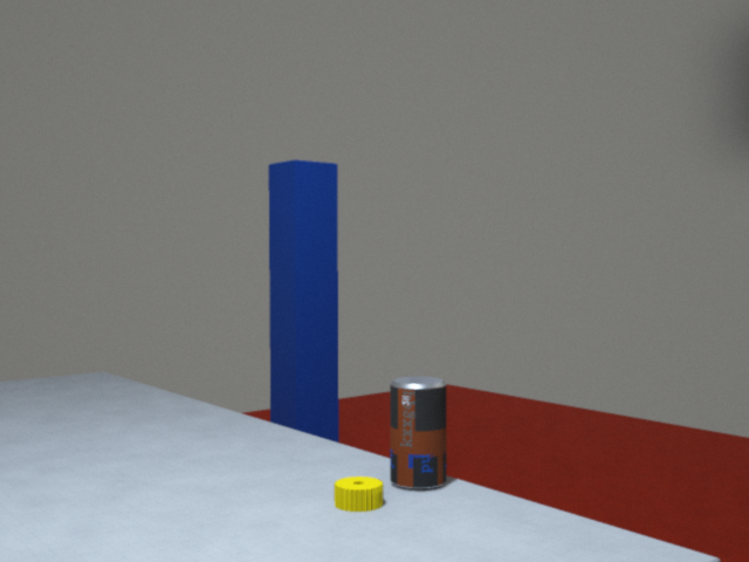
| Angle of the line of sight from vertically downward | 88 degrees |
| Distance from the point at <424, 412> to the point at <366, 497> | 0.12 m |
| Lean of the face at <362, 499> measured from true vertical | 1 degree |
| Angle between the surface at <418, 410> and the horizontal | 90 degrees |
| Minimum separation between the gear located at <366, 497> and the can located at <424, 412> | 0.04 m |
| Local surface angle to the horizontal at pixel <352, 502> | 89 degrees |
